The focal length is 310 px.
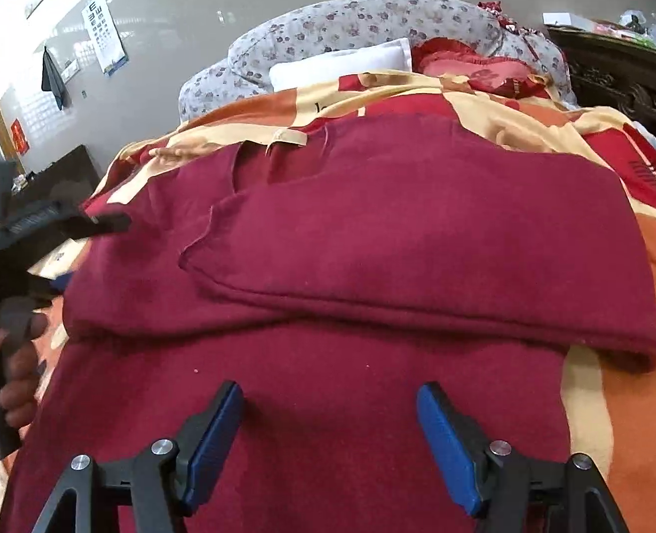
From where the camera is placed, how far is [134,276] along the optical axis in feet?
0.653

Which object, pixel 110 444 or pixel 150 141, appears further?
pixel 150 141

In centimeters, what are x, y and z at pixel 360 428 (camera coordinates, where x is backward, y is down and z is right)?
(-10.0, 5.8, 1.2)

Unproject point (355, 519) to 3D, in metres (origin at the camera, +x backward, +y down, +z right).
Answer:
(-0.075, 0.083, 0.009)

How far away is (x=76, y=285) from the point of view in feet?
0.662

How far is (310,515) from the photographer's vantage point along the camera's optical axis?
7.9cm

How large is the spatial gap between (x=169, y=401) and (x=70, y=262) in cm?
34.2

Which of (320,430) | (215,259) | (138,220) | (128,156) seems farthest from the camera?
(128,156)

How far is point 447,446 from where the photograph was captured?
2.82 inches

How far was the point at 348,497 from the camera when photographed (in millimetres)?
82

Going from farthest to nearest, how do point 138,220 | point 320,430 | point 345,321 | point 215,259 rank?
point 138,220, point 215,259, point 345,321, point 320,430

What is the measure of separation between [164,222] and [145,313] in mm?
122

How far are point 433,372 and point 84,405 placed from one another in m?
0.211

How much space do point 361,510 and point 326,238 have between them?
0.128 metres

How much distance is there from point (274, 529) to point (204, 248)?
16.9cm

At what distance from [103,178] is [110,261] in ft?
1.621

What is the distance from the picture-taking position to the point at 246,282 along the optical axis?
0.529 feet

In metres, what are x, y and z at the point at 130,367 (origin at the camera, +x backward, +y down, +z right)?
(-0.154, 0.059, -0.124)

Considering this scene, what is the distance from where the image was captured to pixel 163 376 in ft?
0.464

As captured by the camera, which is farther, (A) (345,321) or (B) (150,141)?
(B) (150,141)

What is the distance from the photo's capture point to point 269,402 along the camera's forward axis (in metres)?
0.116

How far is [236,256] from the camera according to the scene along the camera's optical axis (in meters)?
0.179

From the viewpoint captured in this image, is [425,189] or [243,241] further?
[243,241]
